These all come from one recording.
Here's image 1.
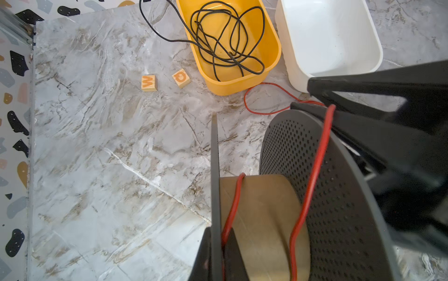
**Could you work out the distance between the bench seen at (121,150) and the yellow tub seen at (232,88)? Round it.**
0.26 metres

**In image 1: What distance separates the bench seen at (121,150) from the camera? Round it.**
0.33 metres

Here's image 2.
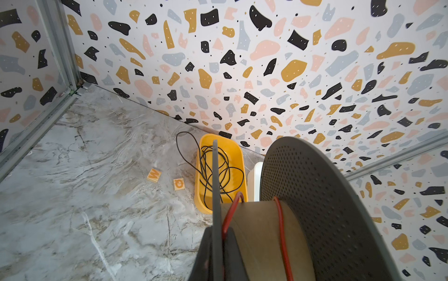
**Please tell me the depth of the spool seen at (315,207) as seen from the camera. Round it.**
0.09 metres

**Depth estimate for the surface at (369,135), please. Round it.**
0.60 metres

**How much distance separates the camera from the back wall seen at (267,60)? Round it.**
0.42 metres

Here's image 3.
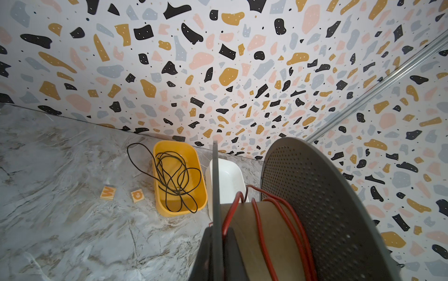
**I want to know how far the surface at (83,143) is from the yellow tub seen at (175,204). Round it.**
0.33 metres

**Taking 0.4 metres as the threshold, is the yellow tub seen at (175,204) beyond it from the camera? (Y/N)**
Y

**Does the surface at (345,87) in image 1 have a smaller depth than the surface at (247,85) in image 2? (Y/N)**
Y

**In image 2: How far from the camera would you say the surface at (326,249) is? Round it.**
0.08 metres

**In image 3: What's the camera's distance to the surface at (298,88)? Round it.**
0.61 metres

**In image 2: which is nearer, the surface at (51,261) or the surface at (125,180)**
the surface at (51,261)

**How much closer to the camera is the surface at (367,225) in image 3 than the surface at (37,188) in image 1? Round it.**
0.26 metres

